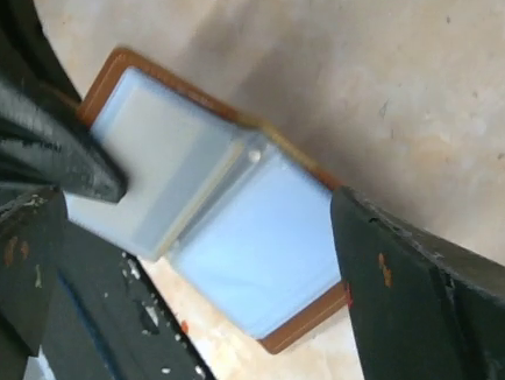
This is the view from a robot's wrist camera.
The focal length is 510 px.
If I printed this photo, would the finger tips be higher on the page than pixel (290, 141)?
No.
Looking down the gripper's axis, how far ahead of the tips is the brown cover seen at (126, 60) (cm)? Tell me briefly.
Roughly 7.0 centimeters ahead of the tips.
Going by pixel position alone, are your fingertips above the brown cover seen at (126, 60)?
No.
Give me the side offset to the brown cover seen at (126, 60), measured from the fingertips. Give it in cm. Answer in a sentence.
It comes to 2.8 centimeters left.
